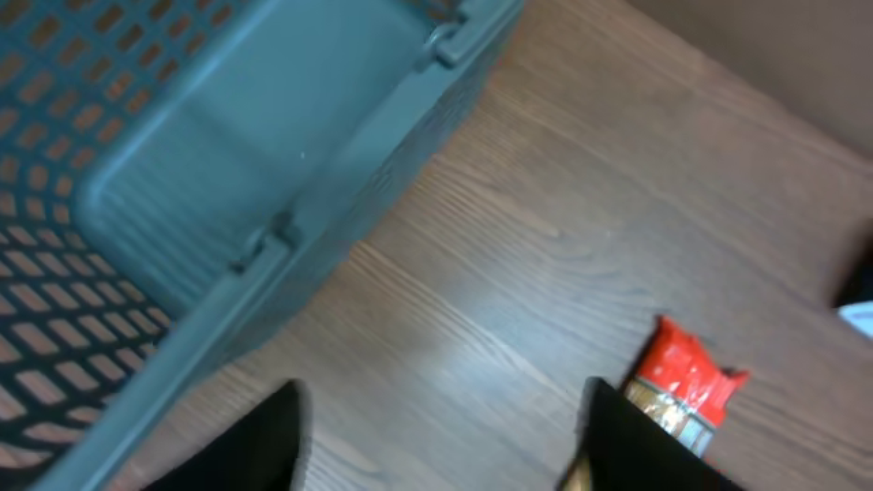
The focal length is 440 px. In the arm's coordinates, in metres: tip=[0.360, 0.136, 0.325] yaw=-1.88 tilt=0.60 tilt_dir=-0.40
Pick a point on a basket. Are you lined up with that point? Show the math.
Basket: pixel (225, 127)
Going straight down, the gripper lands at: (416, 331)
Error right in the image ≈ -0.183 m
Error up in the image ≈ 0.189 m
Image right, in the arm's axes = (cos(yaw), sin(yaw)) = (cos(-1.88), sin(-1.88)) = (-0.304, -0.953)
Image up, in the arm's axes = (-sin(yaw), cos(yaw)) = (0.953, -0.304)
Move = error right × image right + error up × image up = -0.183 × (-0.304, -0.953) + 0.189 × (0.953, -0.304) = (0.236, 0.117) m
Target = tip + move = (0.360, 0.136) + (0.236, 0.117) = (0.596, 0.253) m
Length of the move = √(0.236² + 0.117²) = 0.263 m
Lined up (within 0.02 m)? 0.263 ≥ 0.02, so no
